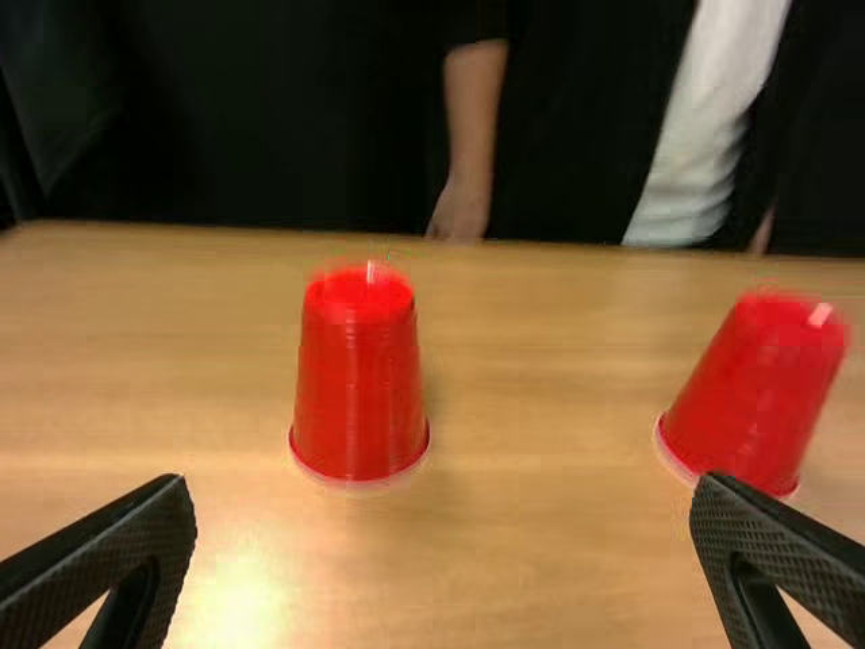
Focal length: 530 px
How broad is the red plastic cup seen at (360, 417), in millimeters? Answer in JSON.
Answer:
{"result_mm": 69}
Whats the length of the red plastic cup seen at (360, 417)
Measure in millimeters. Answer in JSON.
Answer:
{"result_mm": 128}
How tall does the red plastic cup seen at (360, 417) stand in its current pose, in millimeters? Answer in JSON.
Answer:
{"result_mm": 112}
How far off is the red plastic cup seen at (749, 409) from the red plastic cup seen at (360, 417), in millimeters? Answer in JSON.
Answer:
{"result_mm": 233}
